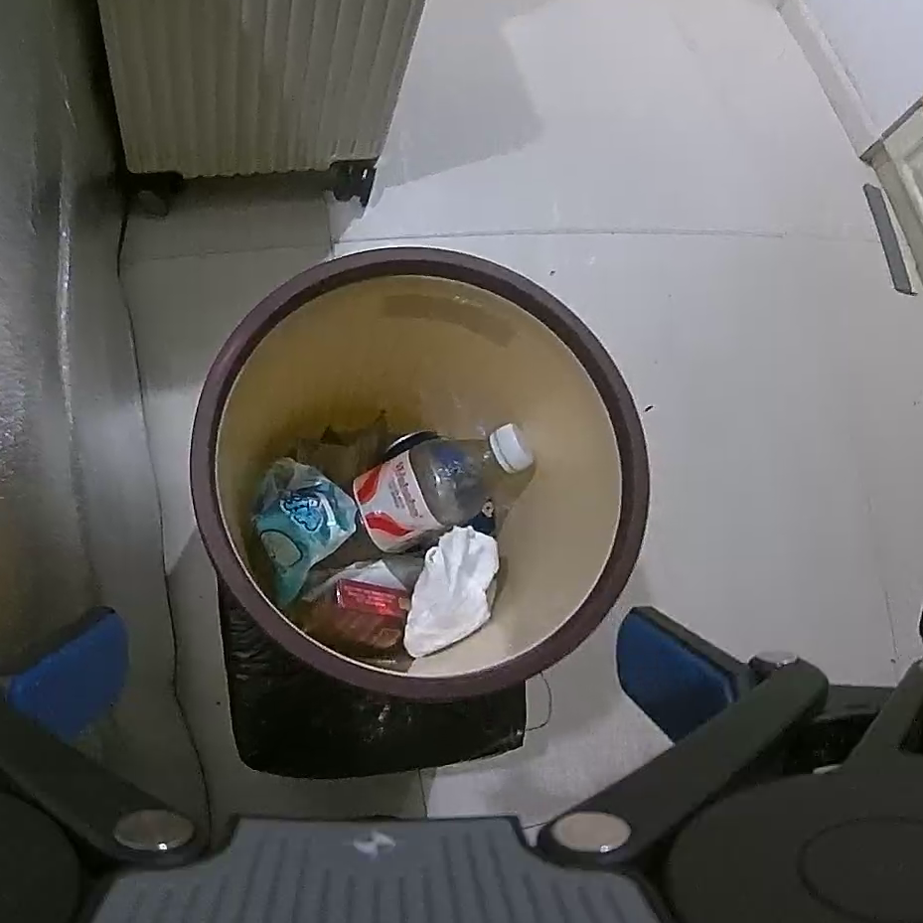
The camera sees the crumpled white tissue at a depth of 49.3 centimeters.
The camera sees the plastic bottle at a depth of 51.4 centimeters.
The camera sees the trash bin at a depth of 41.1 centimeters.
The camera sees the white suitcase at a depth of 66.7 centimeters.
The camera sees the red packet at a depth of 51.4 centimeters.
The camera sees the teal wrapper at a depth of 49.5 centimeters.
